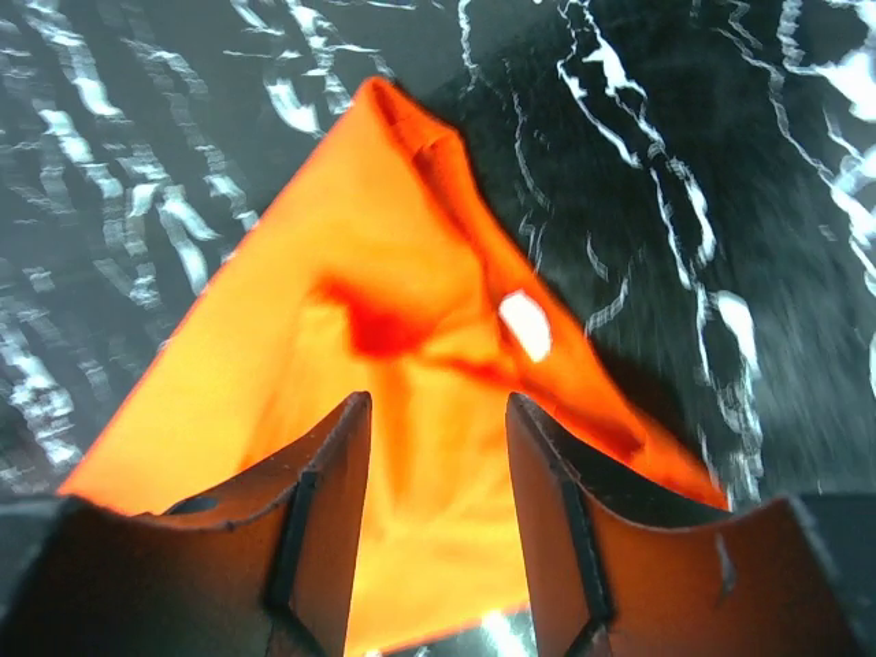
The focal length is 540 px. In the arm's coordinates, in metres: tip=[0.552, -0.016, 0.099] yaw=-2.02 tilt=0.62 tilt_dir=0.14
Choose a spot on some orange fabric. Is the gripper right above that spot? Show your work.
Orange fabric: at (370, 281)
Spot straight below the gripper: (510, 317)
Error right in the picture ≈ -0.061 m
Error up in the picture ≈ 0.011 m
Picture right, in the arm's axes = (cos(yaw), sin(yaw)) = (cos(-2.02), sin(-2.02)) = (-0.434, -0.901)
Picture up, in the arm's axes = (-sin(yaw), cos(yaw)) = (0.901, -0.434)
Move = error right × picture right + error up × picture up = -0.061 × (-0.434, -0.901) + 0.011 × (0.901, -0.434) = (0.036, 0.050) m
Target = tip + move = (0.552, -0.016) + (0.036, 0.050) = (0.588, 0.034) m
Distance to move = √(0.036² + 0.050²) = 0.062 m
Lined up (within 0.02 m)? 0.062 ≥ 0.02, so no
